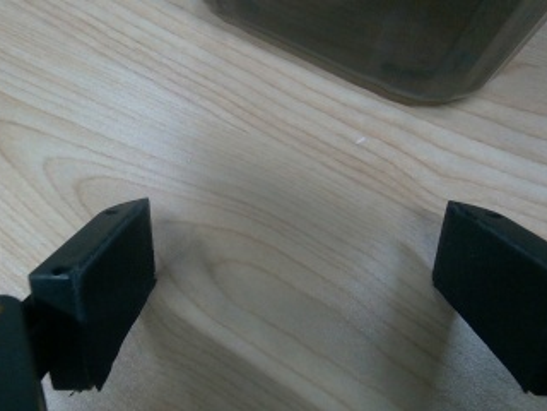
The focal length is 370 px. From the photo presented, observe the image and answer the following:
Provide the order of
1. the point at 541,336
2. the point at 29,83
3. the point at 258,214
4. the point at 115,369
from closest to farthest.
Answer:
the point at 541,336 < the point at 115,369 < the point at 258,214 < the point at 29,83

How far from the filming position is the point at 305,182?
11.7 cm

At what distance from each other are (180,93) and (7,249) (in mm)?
74

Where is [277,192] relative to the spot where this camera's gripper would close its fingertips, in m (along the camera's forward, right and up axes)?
(0.002, -0.003, 0.010)

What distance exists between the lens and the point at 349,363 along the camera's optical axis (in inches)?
3.63

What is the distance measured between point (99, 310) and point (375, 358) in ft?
0.216

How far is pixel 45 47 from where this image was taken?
5.62 inches

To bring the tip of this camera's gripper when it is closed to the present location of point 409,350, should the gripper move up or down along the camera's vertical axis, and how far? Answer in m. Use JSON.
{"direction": "down", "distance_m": 0.030}

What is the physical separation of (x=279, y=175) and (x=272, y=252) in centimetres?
2.6

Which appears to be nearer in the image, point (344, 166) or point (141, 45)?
point (344, 166)

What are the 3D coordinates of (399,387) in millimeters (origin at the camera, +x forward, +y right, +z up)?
(90, 30, -44)

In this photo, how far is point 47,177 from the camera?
11.5 cm

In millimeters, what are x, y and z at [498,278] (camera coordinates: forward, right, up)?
(73, 43, -14)

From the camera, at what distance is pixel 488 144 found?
0.126 meters

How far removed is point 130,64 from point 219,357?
0.364ft

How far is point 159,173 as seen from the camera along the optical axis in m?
0.116

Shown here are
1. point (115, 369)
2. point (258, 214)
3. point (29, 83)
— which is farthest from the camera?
point (29, 83)

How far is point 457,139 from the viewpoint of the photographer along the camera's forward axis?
0.415ft

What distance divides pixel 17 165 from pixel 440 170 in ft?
0.446

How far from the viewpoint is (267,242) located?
10.7 cm

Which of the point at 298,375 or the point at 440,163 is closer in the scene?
the point at 298,375

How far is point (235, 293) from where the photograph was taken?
0.326 feet

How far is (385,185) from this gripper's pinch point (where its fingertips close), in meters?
0.033

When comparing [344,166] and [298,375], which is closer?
[298,375]

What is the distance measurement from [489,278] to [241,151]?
0.254ft

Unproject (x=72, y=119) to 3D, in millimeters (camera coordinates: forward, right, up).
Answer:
(126, -70, 30)

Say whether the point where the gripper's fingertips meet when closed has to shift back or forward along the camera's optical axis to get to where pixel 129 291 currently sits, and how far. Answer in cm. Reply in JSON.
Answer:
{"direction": "back", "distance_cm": 3.6}
